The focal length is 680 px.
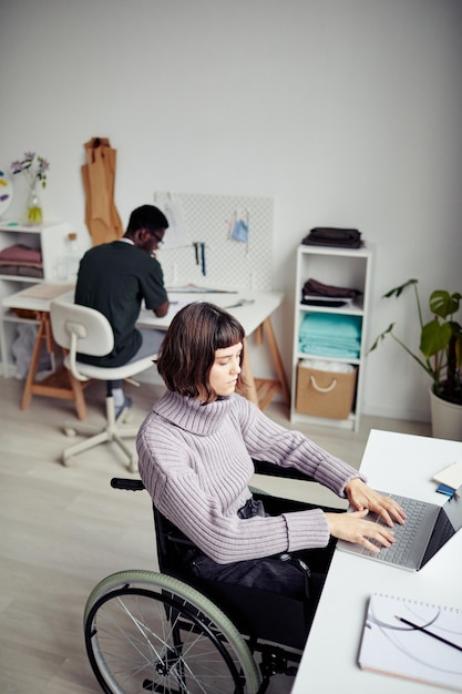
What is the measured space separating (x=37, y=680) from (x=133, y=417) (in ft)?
5.75

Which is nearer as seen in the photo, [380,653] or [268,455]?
[380,653]

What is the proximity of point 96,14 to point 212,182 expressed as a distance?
104 centimetres

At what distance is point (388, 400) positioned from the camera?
368 centimetres

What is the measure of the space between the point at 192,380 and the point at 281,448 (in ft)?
1.29

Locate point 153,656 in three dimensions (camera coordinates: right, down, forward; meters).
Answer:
(-0.23, 0.92, 2.02)

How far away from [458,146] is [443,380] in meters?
1.15

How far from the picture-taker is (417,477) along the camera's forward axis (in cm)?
175

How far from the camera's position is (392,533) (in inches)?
59.6

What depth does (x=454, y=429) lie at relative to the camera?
3219 millimetres

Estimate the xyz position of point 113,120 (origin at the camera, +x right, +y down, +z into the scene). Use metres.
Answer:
(-0.64, -1.23, 3.70)

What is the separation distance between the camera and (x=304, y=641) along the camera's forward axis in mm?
1587

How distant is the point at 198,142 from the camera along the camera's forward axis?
3.58m

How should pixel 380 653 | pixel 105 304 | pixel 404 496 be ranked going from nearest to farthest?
1. pixel 380 653
2. pixel 404 496
3. pixel 105 304

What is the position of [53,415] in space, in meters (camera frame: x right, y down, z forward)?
(-0.96, 0.37, 3.66)

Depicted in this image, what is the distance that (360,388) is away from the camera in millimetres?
3449

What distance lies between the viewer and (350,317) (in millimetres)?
3523

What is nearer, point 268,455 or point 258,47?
point 268,455

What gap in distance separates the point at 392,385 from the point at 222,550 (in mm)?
2350

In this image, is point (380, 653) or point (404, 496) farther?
point (404, 496)

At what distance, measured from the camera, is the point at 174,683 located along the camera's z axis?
1.97m

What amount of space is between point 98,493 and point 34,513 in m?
0.27

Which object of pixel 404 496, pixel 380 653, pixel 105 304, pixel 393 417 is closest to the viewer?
pixel 380 653
